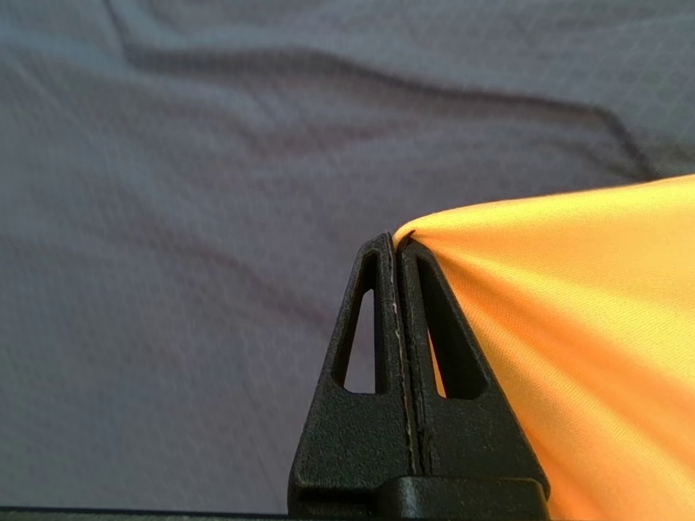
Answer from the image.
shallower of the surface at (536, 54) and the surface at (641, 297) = surface at (641, 297)
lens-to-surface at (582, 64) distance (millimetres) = 179
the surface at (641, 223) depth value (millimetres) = 151
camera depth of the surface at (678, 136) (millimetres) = 165
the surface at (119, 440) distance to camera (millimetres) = 209
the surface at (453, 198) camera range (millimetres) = 187
